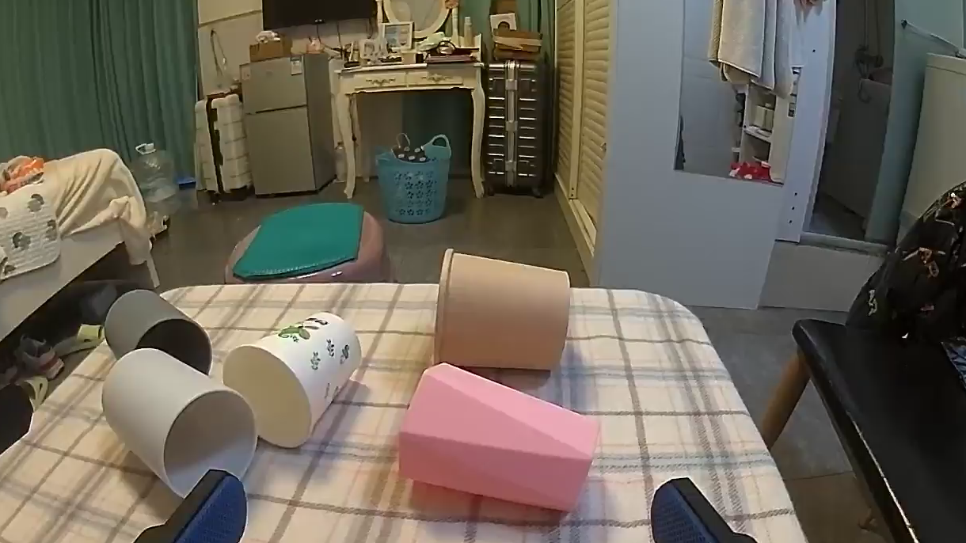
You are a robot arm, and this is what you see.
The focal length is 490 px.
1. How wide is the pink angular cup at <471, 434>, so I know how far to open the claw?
2.3 in
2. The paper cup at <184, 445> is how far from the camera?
9.9 in
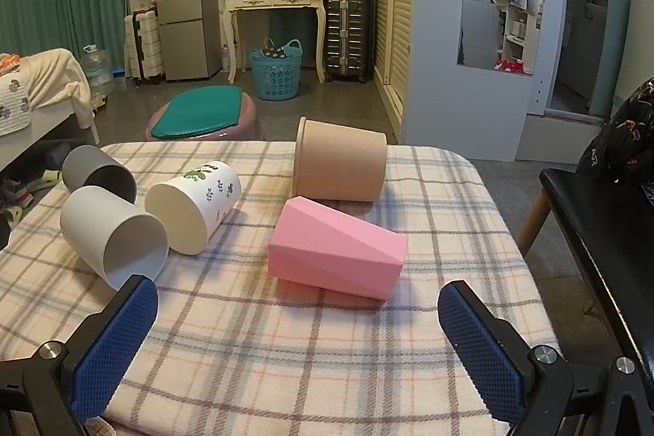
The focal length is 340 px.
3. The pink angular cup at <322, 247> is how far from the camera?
9.2 in
